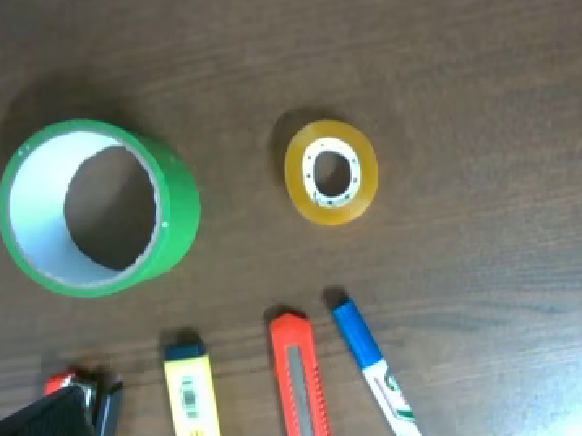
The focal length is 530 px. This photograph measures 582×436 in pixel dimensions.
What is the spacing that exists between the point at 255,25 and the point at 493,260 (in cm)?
19.6

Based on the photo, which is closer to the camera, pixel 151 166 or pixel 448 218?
pixel 151 166

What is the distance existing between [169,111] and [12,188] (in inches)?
3.67

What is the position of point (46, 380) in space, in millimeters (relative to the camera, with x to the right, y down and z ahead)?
(-148, 99, 335)

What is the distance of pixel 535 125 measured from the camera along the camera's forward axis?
0.957 ft

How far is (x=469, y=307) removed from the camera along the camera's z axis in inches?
11.80

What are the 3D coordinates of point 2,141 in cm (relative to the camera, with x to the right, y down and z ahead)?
(-17.2, -4.6, 33.5)

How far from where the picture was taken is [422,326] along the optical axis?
0.30 metres

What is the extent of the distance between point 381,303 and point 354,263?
1.14 inches

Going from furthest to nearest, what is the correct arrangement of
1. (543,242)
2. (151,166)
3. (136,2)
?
1. (136,2)
2. (543,242)
3. (151,166)

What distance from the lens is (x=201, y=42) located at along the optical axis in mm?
317

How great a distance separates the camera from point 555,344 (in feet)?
0.96

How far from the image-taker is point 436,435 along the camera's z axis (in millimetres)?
304

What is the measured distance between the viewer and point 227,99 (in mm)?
316

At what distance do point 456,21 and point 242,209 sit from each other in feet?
0.55

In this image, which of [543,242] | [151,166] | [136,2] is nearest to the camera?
[151,166]

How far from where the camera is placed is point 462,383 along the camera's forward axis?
30.2 centimetres

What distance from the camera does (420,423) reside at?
12.02 inches

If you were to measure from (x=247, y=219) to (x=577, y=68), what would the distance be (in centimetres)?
21.2

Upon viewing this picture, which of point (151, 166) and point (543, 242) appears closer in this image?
point (151, 166)

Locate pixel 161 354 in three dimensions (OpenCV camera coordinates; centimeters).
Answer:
(-7.7, 8.2, 32.5)

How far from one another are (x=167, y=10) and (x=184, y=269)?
15.4 centimetres

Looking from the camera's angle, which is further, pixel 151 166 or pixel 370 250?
pixel 370 250
